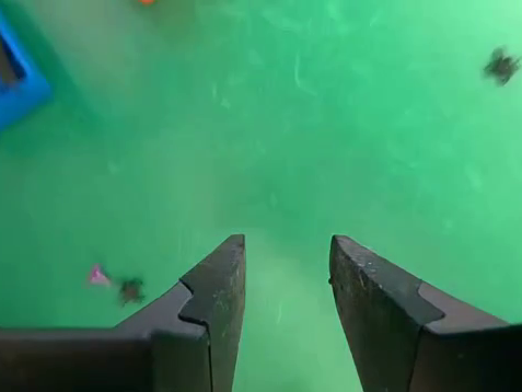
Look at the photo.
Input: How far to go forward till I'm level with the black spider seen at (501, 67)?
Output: Counting only the direction the gripper points, the black spider seen at (501, 67) is ahead of the jaw tips by 10.5 inches.
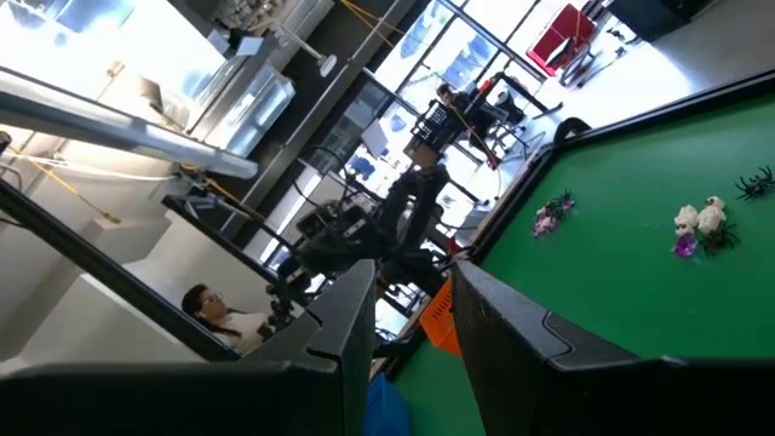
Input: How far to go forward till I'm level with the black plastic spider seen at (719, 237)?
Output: Counting only the direction the gripper points, the black plastic spider seen at (719, 237) is ahead of the jaw tips by 7.7 inches.
